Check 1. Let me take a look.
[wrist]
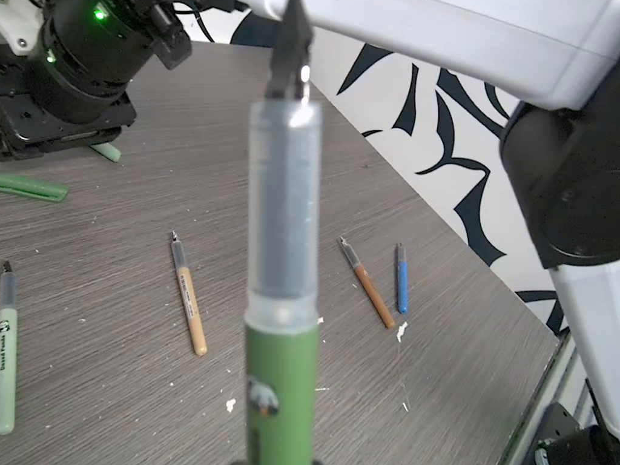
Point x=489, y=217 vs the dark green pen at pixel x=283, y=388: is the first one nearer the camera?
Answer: no
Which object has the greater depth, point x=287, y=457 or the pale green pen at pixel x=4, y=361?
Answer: the pale green pen at pixel x=4, y=361
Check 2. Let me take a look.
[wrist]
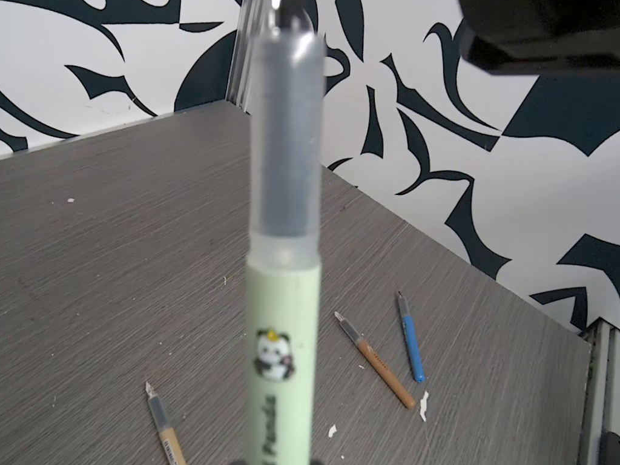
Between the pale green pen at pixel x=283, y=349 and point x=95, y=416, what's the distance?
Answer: around 32.3 centimetres
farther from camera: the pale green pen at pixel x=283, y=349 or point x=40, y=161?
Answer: point x=40, y=161
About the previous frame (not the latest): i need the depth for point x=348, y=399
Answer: around 37.9 centimetres
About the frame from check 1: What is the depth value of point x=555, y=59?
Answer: around 21.4 centimetres
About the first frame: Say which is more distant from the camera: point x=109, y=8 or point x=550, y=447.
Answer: point x=550, y=447
